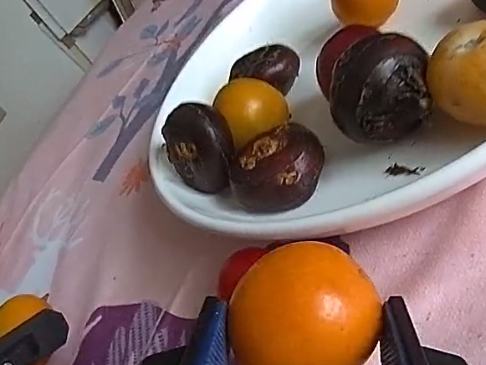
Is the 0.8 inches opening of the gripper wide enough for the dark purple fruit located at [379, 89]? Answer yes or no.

No

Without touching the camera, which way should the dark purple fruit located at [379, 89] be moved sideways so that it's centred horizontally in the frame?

left

